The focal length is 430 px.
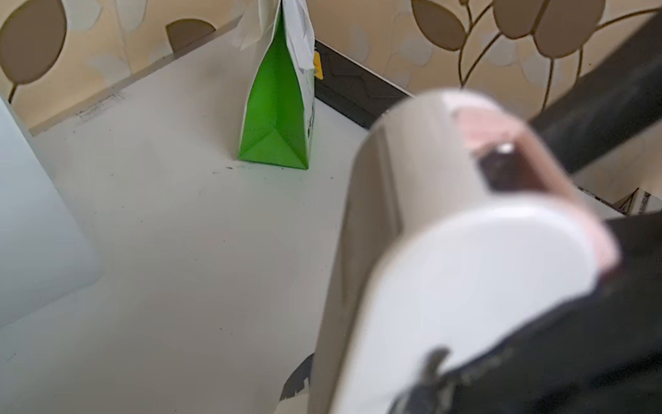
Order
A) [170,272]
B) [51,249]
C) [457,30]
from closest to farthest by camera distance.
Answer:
[51,249], [170,272], [457,30]

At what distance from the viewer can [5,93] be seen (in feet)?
1.877

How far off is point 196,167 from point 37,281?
0.718 feet

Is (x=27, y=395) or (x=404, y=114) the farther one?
(x=27, y=395)

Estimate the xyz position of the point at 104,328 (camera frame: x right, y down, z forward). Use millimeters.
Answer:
(-224, 115, 430)

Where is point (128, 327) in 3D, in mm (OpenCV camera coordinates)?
(-202, 115, 432)

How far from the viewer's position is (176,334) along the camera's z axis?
1.418 ft

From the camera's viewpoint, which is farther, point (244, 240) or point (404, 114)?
point (244, 240)

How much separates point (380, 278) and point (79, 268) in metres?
0.473

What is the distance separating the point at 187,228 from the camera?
51.4 centimetres

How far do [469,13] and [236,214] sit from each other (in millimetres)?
465

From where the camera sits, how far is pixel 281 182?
0.576 meters

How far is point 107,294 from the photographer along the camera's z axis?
0.453 m

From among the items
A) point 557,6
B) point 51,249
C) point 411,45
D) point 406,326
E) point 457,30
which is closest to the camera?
point 406,326

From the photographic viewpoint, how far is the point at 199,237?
0.507 meters

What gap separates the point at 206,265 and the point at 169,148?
0.187 meters

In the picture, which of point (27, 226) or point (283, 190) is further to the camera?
point (283, 190)

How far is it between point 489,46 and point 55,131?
2.069 feet

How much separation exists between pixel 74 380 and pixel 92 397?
24 millimetres

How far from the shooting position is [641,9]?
551 millimetres

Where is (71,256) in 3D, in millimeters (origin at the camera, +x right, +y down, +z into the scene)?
(-254, 48, 435)

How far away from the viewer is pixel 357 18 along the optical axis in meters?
0.820

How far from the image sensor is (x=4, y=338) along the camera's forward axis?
41.6 centimetres
